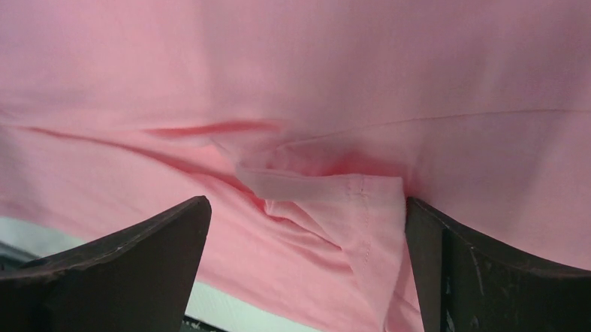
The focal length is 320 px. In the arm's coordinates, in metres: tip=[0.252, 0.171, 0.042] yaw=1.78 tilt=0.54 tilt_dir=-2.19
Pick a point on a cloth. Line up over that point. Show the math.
Cloth: pixel (301, 104)
Where the gripper would land: (317, 185)
Offset right in the image ≈ -0.011 m
Offset up in the image ≈ 0.039 m
Image right, in the arm's axes = (cos(yaw), sin(yaw)) = (cos(1.78), sin(1.78)) = (-0.208, 0.978)
Image up, in the arm's axes = (-sin(yaw), cos(yaw)) = (-0.978, -0.208)
Move = offset right × image right + offset up × image up = -0.011 × (-0.208, 0.978) + 0.039 × (-0.978, -0.208) = (-0.036, -0.019) m
New position = tip + move = (0.252, 0.171) + (-0.036, -0.019) = (0.216, 0.152) m
Distance to move = √((-0.036)² + (-0.019)²) = 0.041 m
Already lined up (within 0.02 m)? 0.041 ≥ 0.02, so no
